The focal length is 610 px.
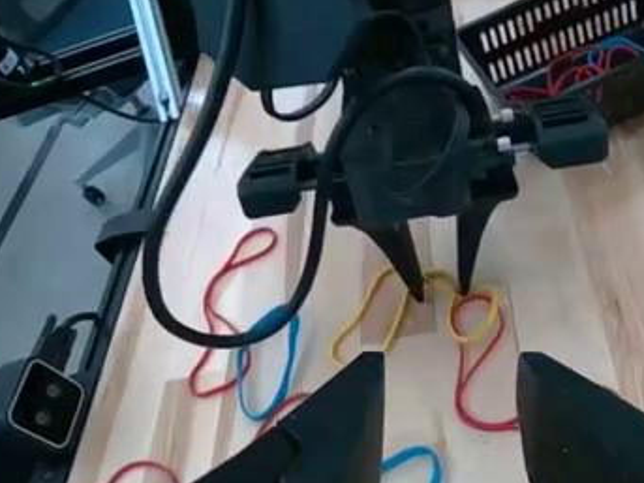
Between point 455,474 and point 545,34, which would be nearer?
point 455,474

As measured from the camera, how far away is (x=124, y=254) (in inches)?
19.79

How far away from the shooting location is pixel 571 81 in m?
0.419

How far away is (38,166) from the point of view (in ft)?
8.629

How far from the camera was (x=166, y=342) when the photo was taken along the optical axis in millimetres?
418

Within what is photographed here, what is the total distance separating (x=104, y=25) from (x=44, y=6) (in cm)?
28.8

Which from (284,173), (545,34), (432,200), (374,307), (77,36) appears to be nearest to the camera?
(432,200)

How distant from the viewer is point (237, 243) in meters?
0.454

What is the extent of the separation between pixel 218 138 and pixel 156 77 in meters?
0.111

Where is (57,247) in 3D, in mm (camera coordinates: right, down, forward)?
(-891, 24, 2187)

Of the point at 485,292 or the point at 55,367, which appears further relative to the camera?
the point at 55,367

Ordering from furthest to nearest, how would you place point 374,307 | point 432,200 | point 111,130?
point 111,130
point 374,307
point 432,200

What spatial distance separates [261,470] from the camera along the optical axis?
0.206 ft

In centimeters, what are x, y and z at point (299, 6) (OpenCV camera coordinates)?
(-0.6, -7.4, 19.8)

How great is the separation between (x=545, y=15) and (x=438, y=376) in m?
0.271

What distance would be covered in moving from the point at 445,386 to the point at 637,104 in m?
0.219

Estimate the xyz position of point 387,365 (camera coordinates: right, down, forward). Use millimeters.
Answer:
(37, 69, 336)

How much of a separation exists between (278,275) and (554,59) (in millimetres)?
254

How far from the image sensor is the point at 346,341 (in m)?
0.360

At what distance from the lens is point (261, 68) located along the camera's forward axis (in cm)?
21.4

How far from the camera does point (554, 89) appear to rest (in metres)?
0.415

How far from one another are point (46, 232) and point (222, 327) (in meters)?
2.086

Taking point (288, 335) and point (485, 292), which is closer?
point (485, 292)
